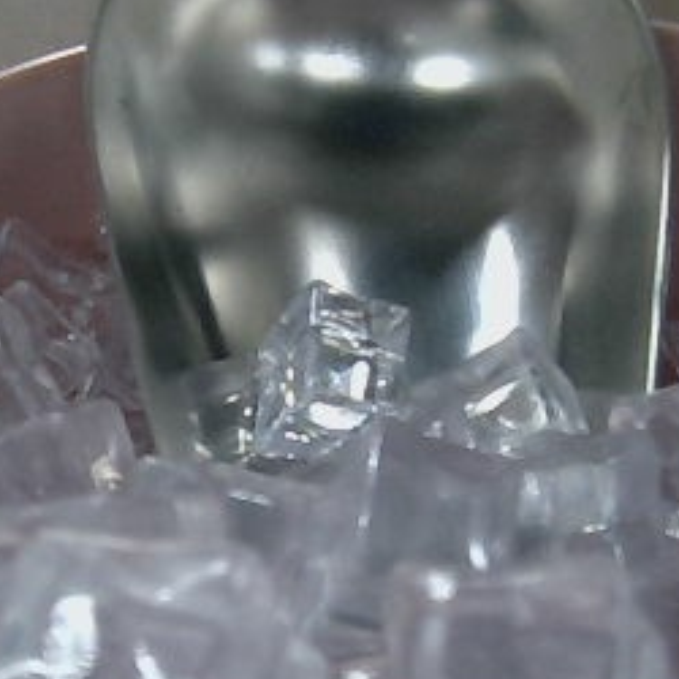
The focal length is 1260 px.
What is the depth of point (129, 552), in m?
0.142
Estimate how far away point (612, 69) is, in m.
0.217
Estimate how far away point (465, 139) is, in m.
0.216
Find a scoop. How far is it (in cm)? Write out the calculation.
Position in the image: (378, 80)
Endpoints: (98, 161), (664, 86)
Span in pixels = √((664 − 98)² + (161 − 86)²) = 571 px
Actual span ≈ 9.7 cm
Distance = focal length × actual span ÷ span in pixels = 1260 × 9.7 ÷ 571 = 21.4 cm
